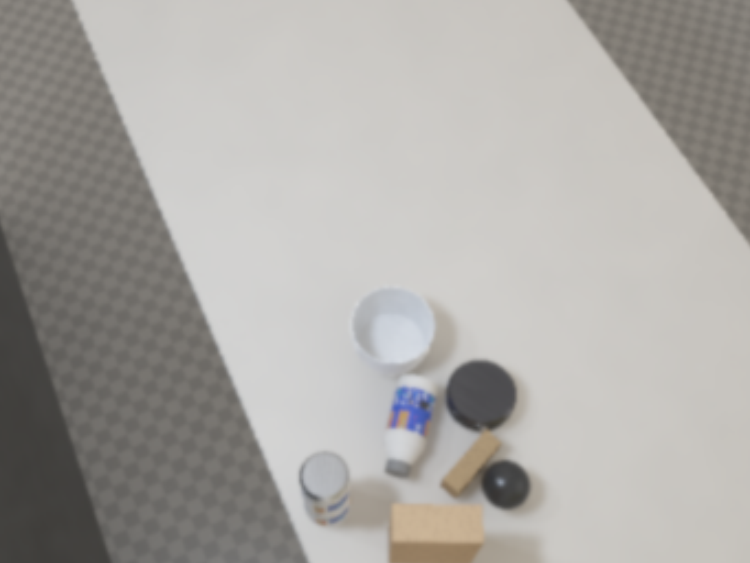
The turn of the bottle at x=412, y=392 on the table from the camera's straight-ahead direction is 12 degrees.
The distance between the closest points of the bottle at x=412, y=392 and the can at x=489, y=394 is 1.0 cm.
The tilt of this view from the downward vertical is 27 degrees.
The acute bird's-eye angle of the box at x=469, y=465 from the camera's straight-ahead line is 40 degrees.
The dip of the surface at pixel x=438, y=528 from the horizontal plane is 0 degrees.
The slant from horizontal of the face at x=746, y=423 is 0 degrees.
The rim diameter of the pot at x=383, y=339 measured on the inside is 9.9 cm.
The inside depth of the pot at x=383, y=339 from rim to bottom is 6.1 cm.
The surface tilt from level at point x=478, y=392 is 0 degrees.
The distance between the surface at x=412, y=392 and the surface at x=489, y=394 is 9.4 cm.
